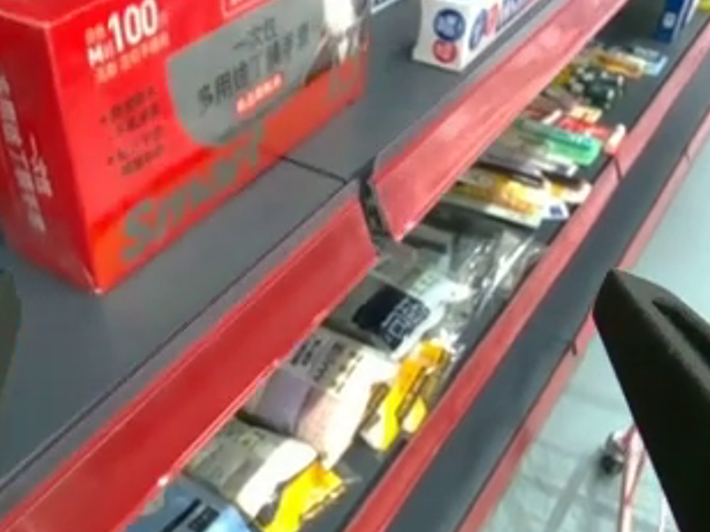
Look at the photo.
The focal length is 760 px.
### Compute the depth of the red glove box located at column 164, row 86 in camera coordinates. In cm, please.
31.6cm.

### how far away is the surface at column 340, row 242 from the camera in this shot
In cm, please.
39.7cm.

### Estimate the distance between the camera and the surface at column 245, row 208. In cm, please.
39.0cm.

### The surface at column 487, row 17 is further than the surface at column 104, row 97 by how much? In cm, please.
24.2cm.

### Between the red glove box located at column 164, row 86 and the surface at column 146, row 443, how far is it? In cm, please.
14.8cm.

### So how far is the surface at column 3, row 176 from the surface at column 104, row 97? In cm, please.
6.8cm.

